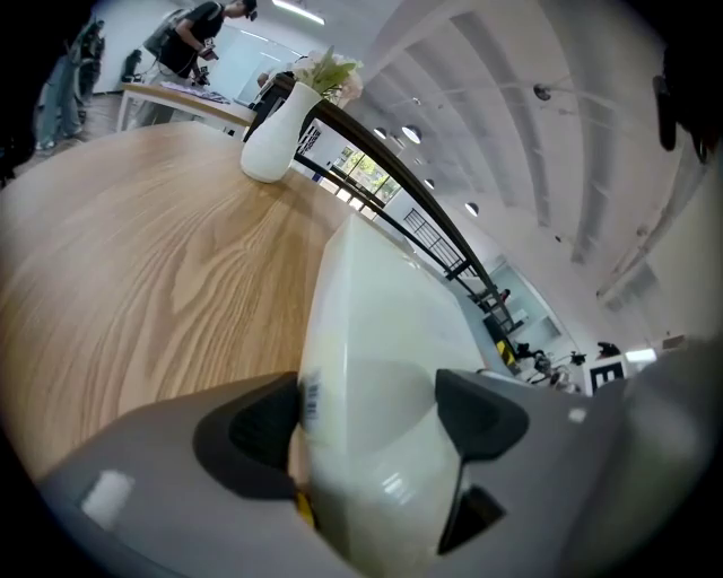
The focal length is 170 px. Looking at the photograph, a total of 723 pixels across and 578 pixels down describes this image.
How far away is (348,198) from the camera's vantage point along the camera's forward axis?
266.93 inches

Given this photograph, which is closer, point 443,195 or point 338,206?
point 338,206

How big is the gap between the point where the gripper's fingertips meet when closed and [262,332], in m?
0.097

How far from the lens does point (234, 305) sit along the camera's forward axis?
0.404ft

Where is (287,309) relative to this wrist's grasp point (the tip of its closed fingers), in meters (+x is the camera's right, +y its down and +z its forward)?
(-0.085, -0.033, 0.050)

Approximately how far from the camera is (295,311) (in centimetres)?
16.6

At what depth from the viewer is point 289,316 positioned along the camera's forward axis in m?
0.157

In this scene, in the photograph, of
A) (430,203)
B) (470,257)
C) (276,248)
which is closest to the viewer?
(276,248)

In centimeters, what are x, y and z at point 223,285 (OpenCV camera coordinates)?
(-12.4, -0.4, 12.4)

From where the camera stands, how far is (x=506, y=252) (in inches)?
170.86

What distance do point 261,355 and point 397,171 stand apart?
0.801 meters

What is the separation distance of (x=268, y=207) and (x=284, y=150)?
4.66 inches

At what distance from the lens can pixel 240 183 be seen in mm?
220

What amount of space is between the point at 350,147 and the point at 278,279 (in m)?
7.559

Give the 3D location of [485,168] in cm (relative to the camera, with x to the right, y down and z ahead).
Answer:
(344.6, -346.2, 369.1)

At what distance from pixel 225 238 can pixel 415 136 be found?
414.5 centimetres

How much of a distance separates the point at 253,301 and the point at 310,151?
7.424 metres

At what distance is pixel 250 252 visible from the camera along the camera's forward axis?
16.5cm

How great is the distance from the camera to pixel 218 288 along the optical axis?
120 millimetres

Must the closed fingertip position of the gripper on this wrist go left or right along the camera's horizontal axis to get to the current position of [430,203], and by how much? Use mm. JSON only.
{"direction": "right", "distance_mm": 332}

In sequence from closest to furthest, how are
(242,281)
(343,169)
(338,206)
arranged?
1. (242,281)
2. (338,206)
3. (343,169)

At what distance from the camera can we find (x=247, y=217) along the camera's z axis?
0.632ft

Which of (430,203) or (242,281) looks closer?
(242,281)

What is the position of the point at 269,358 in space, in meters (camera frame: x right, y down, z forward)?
(-0.076, 0.055, 0.120)

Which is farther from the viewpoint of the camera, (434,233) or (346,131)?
(434,233)

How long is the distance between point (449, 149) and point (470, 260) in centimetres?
536.0
